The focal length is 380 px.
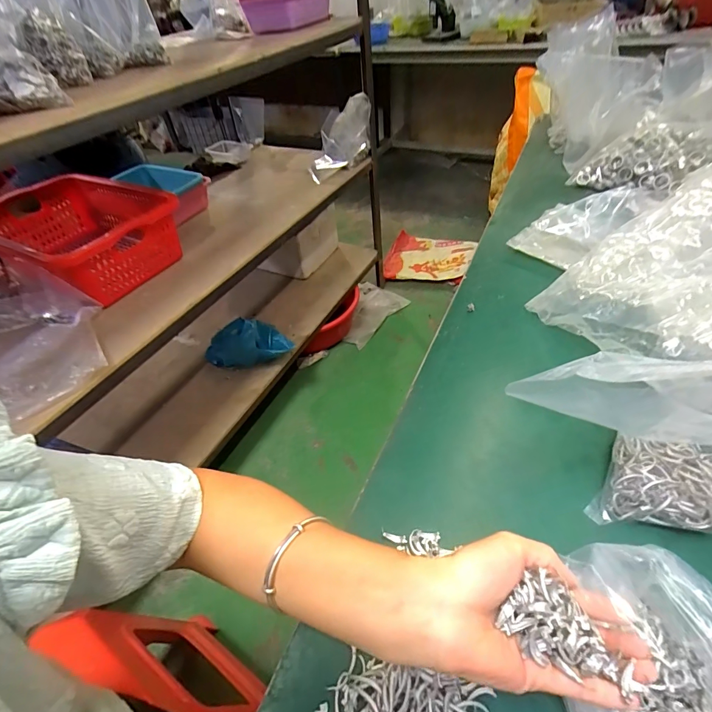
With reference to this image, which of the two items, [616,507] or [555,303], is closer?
[616,507]

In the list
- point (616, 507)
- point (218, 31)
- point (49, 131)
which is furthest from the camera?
point (218, 31)

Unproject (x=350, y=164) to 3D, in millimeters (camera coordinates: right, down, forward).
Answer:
(-18, -596, 1181)

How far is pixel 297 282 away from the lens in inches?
58.31

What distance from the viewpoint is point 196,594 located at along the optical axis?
3.199ft

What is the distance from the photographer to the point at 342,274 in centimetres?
149.6

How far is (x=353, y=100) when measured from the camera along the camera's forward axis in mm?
1103

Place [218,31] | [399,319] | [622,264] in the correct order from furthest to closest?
[399,319], [218,31], [622,264]

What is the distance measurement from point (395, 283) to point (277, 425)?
2.691 ft

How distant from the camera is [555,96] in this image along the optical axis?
84.5 cm

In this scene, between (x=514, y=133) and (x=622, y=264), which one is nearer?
(x=622, y=264)

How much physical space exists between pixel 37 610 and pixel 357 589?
0.527ft

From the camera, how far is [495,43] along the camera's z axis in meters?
1.55

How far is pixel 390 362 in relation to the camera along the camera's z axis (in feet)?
4.62

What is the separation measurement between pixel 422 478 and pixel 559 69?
0.94 m

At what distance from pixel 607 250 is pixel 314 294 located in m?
1.05

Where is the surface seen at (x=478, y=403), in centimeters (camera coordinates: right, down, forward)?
(14.1, 5.4, 43.7)

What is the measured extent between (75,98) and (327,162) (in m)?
0.69

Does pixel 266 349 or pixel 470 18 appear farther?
pixel 470 18

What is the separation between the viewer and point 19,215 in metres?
0.96

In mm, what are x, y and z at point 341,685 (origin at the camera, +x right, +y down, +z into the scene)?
(-10, 232, 267)

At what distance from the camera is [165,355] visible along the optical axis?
4.224 feet

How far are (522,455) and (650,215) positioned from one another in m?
0.37
